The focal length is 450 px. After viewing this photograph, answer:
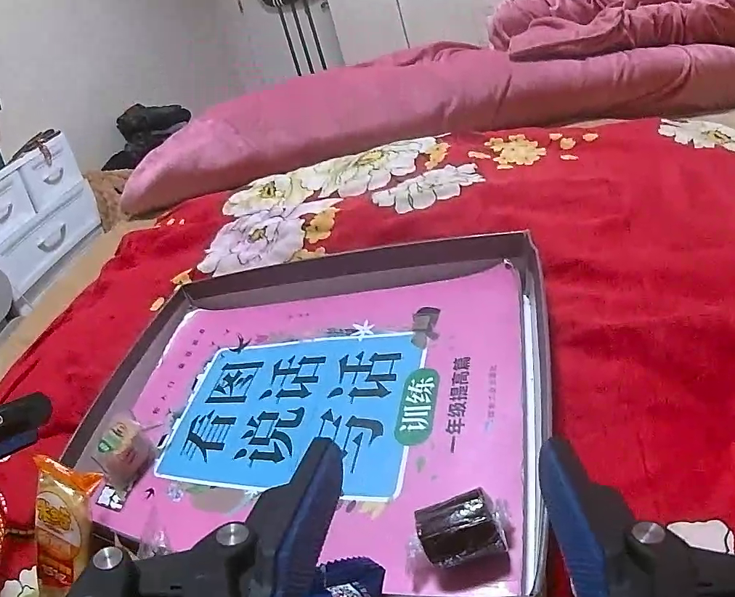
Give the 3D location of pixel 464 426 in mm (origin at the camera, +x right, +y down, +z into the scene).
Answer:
(46, 62, 207)

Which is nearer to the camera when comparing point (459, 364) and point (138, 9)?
point (459, 364)

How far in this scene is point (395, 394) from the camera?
24.0 cm

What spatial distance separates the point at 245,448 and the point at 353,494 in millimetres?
79

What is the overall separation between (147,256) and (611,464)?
0.602 m

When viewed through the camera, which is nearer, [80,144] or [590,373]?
[590,373]

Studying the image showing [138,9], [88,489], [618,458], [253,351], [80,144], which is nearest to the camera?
[618,458]

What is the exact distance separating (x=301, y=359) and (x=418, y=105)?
1.542 feet

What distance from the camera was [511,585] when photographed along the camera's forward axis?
0.134m

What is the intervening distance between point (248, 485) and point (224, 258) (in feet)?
0.948

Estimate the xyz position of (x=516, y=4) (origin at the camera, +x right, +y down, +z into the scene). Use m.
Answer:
(0.292, -0.655, 0.786)

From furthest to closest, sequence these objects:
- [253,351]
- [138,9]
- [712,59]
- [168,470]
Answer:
[138,9]
[712,59]
[253,351]
[168,470]

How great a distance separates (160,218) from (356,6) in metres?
2.202

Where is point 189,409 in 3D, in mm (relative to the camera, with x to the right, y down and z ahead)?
(-128, 74, 291)

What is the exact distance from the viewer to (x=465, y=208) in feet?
1.181

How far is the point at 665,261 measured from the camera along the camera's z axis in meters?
0.236

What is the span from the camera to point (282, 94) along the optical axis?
0.734m

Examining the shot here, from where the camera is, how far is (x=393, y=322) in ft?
0.951

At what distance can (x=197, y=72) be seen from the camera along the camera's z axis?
2609 millimetres

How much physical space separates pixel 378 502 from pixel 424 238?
225 millimetres

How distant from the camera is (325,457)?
104mm

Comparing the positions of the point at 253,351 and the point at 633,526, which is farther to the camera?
the point at 253,351

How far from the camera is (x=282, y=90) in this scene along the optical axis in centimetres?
75.0
